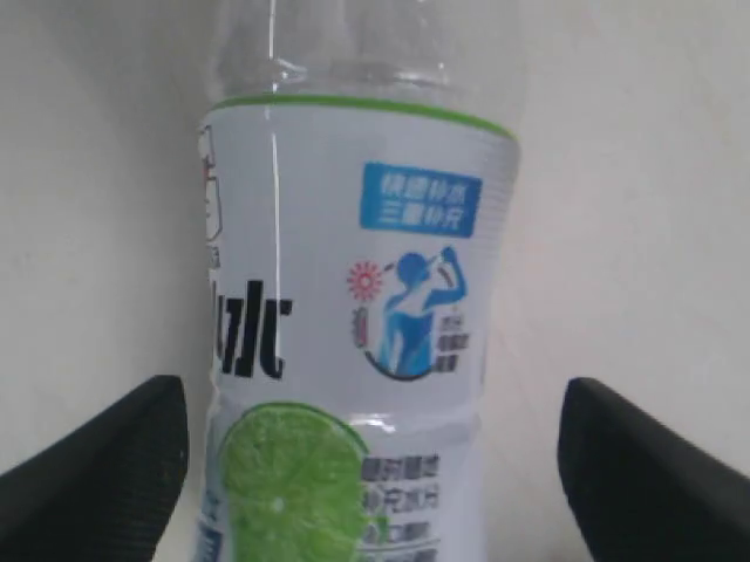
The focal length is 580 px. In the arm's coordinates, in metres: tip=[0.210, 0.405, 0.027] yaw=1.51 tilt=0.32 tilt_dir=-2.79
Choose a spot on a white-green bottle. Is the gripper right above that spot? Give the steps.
White-green bottle: pixel (352, 293)
Where the gripper would land: (370, 411)
Offset right in the picture ≈ -0.002 m
Offset up in the picture ≈ 0.027 m
Picture right, in the arm's axes = (cos(yaw), sin(yaw)) = (cos(1.51), sin(1.51)) = (0.061, 0.998)
Picture up, in the arm's axes = (-sin(yaw), cos(yaw)) = (-0.998, 0.061)
Move = offset right × picture right + offset up × picture up = -0.002 × (0.061, 0.998) + 0.027 × (-0.998, 0.061) = (-0.027, 0.000) m
Target = tip + move = (0.210, 0.405) + (-0.027, 0.000) = (0.183, 0.405) m
Length of the move = √((-0.027)² + 0.000²) = 0.027 m
Lined up (within 0.02 m)? 0.027 ≥ 0.02, so no
